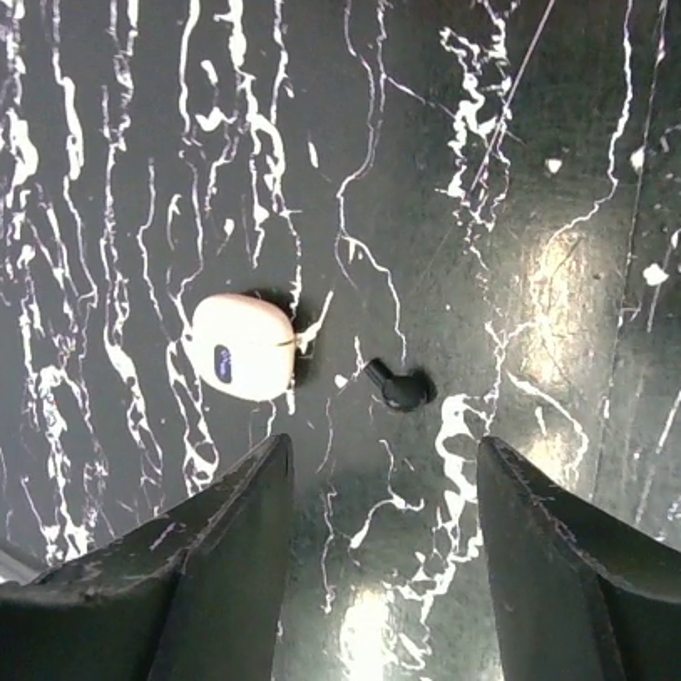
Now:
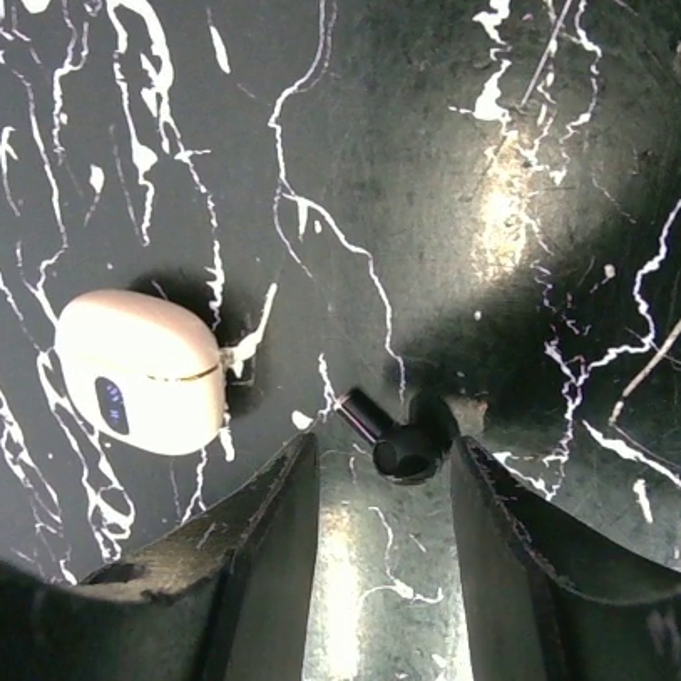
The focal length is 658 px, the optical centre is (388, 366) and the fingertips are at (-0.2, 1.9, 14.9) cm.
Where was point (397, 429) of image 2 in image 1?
[399, 381]
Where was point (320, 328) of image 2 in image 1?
[357, 319]
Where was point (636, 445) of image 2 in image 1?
[535, 385]
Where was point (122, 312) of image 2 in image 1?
[238, 303]
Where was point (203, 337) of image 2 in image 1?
[286, 323]
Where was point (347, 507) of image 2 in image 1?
[365, 441]
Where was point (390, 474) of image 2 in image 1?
[394, 412]
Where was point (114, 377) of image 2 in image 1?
[227, 344]
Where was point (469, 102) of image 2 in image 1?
[445, 186]
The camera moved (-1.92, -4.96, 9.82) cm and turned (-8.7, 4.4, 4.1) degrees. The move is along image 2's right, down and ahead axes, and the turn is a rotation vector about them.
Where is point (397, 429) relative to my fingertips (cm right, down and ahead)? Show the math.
Match in image 1: (399, 381)
Lens distortion: small
Corrected for the turn = (399, 381) rotated by (8.7, -4.4, -4.1) degrees = (346, 282)
Disparity in y = 282 − 429 = -147 px
Pixels from centre = 282 − 366 = -84 px
Depth = (focal length × move down − pixels from centre × move ahead) ÷ disparity = (658 × (-4.96) − (-84) × 9.82) ÷ (-147) = (-3263.68 − (-824.88)) ÷ (-147) = -2438.8 ÷ (-147) = 16.6 cm
Right of the camera = (x − centre x) × depth ÷ focal length = (397 − 388) × 16.6 ÷ 658 = 0.2 cm
Down from the camera = (y − centre y) × depth ÷ focal length = (429 − 366) × 16.6 ÷ 658 = 1.6 cm
Offset = (right, down, depth) − fingertips = (0.2, 1.6, 16.6) − (-0.2, 1.9, 14.9) = (0.4, -0.3, 1.7) cm
If I closed now, would that point be between the fingertips? maybe
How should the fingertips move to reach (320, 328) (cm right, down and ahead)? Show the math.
Match in image 1: (357, 319)
Lens distortion: small
Corrected for the turn = (357, 319) rotated by (8.7, -4.4, -4.1) degrees = (298, 220)
Disparity in y = 220 − 328 = -108 px
Pixels from centre = 220 − 366 = -146 px
Depth = (focal length × move down − pixels from centre × move ahead) ÷ disparity = (658 × (-4.96) − (-146) × 9.82) ÷ (-108) = (-3263.68 − (-1433.72)) ÷ (-108) = -1829.96 ÷ (-108) = 16.9 cm
Right of the camera = (x − centre x) × depth ÷ focal length = (320 − 388) × 16.9 ÷ 658 = -1.7 cm
Down from the camera = (y − centre y) × depth ÷ focal length = (328 − 366) × 16.9 ÷ 658 = -1.0 cm
Offset = (right, down, depth) − fingertips = (-1.7, -1.0, 16.9) − (-0.2, 1.9, 14.9) = (-1.5, -2.9, 2.0) cm
If I closed now, would that point be between the fingertips? no
